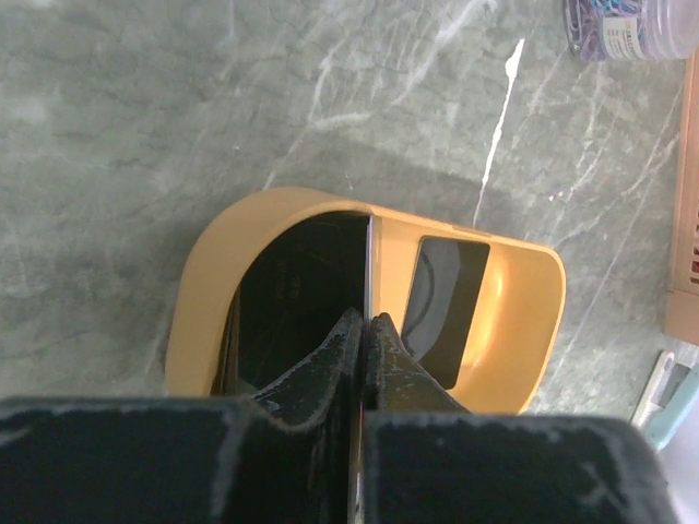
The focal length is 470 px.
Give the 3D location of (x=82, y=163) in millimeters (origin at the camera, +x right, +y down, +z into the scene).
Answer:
(-75, -28, 139)

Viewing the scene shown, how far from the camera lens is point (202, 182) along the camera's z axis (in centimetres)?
16.0

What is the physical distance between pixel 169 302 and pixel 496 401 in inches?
7.03

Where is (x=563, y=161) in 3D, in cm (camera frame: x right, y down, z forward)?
(13.3, -6.3, 28.2)

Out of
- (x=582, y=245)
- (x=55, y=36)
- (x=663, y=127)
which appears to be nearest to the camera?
(x=55, y=36)

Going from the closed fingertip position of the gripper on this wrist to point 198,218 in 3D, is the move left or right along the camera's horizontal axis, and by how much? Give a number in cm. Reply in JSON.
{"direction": "left", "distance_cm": 5.7}

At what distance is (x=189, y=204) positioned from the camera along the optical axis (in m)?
0.160

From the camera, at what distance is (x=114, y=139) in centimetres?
14.2

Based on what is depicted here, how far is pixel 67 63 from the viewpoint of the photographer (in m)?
0.131

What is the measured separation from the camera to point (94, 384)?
6.23 inches

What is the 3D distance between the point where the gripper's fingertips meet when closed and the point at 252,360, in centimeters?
4.8

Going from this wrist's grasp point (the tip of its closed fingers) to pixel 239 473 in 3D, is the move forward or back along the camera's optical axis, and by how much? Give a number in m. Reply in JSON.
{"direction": "back", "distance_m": 0.115}

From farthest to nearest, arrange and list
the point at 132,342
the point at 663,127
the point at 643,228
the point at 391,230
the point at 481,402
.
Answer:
the point at 643,228
the point at 663,127
the point at 481,402
the point at 391,230
the point at 132,342

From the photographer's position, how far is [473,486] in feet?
0.099

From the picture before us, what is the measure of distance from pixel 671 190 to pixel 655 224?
3.5 cm

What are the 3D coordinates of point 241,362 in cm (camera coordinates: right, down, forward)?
(-3.7, 3.5, 16.7)

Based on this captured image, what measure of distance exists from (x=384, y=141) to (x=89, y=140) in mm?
108

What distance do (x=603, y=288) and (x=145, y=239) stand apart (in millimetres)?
348

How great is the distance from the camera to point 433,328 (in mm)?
241

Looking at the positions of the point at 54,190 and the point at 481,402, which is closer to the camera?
the point at 54,190

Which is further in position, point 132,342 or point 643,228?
point 643,228

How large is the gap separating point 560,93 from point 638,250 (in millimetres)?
204

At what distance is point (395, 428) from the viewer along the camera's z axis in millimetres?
33

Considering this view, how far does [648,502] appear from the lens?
1.13 inches

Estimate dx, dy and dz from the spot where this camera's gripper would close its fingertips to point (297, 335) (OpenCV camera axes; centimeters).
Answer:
(-2.6, 0.9, 2.6)

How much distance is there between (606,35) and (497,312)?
0.521 ft
